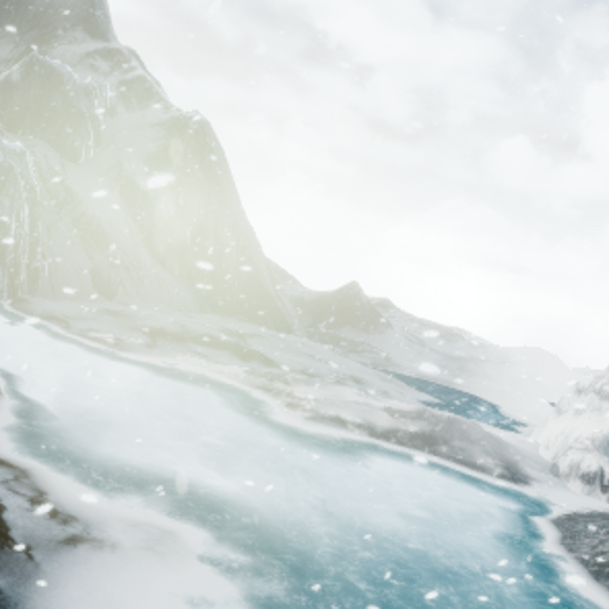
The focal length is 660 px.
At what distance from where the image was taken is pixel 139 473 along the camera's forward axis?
9856 millimetres

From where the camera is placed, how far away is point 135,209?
1192 inches

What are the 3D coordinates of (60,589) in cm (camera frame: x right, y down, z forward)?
(-209, 238, 587)

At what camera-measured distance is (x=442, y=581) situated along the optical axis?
30.9 ft

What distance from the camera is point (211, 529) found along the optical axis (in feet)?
27.8

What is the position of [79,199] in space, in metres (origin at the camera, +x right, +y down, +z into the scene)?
(-9.86, -4.66, 27.93)

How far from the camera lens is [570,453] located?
17685mm

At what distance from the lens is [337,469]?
43.4ft

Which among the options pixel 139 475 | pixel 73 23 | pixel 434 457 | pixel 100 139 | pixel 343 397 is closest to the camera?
pixel 139 475

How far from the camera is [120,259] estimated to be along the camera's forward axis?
2732 cm

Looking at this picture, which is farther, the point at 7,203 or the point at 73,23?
the point at 73,23

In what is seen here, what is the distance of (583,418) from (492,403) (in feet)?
36.6

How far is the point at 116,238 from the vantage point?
1099 inches

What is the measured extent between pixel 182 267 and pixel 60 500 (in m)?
23.9

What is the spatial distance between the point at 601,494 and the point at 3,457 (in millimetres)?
13455

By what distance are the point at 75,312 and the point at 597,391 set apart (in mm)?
16131

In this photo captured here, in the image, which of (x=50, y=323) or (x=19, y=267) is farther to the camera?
(x=19, y=267)

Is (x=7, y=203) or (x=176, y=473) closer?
(x=176, y=473)

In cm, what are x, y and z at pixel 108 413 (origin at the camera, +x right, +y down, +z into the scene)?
(-375, 200, 1269)

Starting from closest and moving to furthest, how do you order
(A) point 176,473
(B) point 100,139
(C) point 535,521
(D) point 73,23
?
1. (A) point 176,473
2. (C) point 535,521
3. (B) point 100,139
4. (D) point 73,23

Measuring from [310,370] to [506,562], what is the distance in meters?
12.5

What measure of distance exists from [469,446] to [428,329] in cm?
5442

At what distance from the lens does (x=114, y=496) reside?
8.44 m
